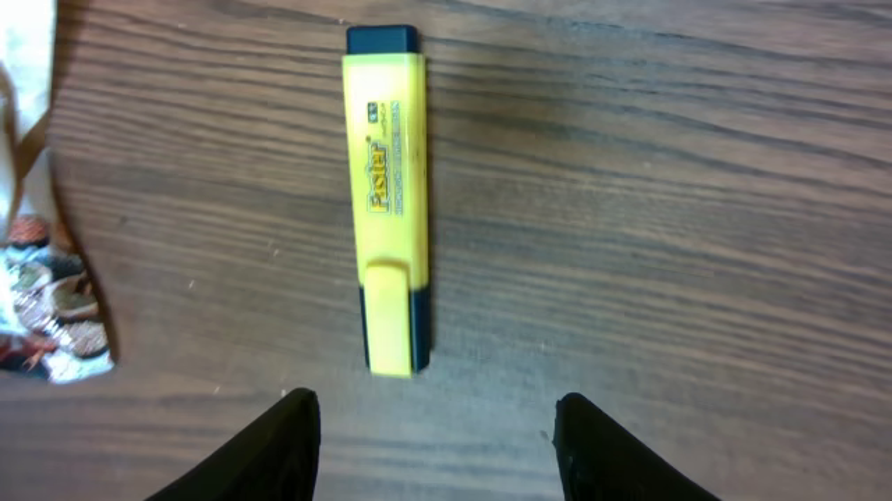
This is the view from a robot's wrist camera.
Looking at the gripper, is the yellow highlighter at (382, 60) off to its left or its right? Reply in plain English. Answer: Relative to my fingers, the yellow highlighter is on my left.
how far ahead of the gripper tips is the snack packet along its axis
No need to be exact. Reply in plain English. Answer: Ignoring sideways offset, the snack packet is ahead of the fingertips along the gripper's axis by 0.08 meters.
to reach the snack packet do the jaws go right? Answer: Nope
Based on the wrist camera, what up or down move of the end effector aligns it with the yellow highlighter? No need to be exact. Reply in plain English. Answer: From the hand camera's perspective, the yellow highlighter is offset from the gripper centerline by 0.07 meters up.
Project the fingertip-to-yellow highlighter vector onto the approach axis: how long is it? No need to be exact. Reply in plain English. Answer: The forward offset of the yellow highlighter from the gripper's fingertips along the gripper's pointing direction is 0.07 meters.
